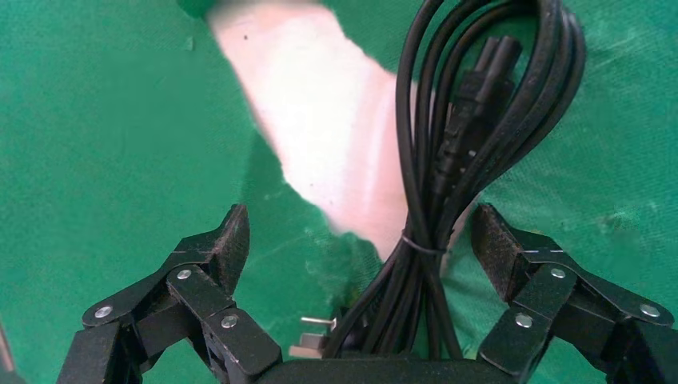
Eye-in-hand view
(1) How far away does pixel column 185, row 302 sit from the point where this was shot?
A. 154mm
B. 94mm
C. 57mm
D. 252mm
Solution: B
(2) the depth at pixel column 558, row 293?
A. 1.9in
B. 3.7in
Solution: B
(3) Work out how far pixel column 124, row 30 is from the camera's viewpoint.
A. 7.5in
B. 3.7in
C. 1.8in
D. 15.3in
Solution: A
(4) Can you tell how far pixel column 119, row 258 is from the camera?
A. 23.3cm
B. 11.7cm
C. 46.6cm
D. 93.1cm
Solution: A
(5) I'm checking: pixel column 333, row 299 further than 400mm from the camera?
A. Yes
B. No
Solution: B
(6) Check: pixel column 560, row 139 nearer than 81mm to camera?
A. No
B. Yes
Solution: A
